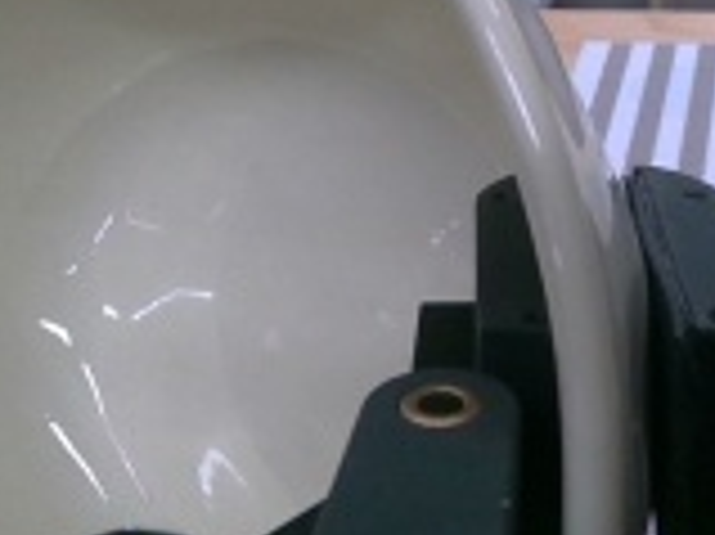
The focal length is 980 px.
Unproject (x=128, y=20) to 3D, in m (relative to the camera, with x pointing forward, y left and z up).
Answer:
(0.175, 0.039, 0.043)

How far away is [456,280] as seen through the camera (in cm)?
15.3

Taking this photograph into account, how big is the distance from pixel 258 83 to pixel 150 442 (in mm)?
66

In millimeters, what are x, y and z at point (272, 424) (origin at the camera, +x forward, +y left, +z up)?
(175, 14, -27)

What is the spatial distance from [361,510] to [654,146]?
1.247 feet

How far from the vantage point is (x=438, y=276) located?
155 millimetres

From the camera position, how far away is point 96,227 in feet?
0.608

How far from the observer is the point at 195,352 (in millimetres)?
180

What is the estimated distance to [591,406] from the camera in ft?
0.243

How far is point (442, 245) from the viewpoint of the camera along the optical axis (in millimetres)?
154

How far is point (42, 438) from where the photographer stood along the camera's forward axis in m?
0.187

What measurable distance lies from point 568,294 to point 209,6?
112 millimetres

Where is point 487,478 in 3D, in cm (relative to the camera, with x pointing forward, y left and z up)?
(6.5, -0.9, -1.4)

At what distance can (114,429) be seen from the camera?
184 mm

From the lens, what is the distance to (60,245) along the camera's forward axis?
18.8 cm

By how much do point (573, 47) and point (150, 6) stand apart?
360 mm

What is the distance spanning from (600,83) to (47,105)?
332 millimetres
